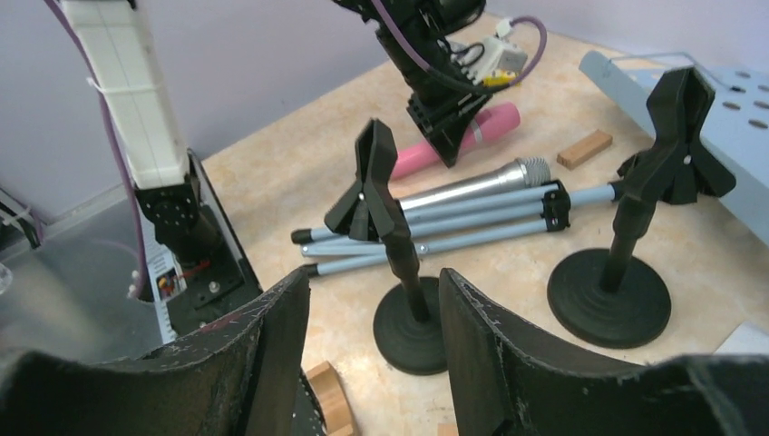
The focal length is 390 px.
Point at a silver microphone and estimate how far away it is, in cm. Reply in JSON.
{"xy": [524, 173], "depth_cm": 47.7}
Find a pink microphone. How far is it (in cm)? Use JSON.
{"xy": [498, 118], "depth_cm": 54.9}
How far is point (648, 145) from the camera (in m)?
0.518
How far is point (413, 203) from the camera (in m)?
0.505
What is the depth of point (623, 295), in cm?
37.4
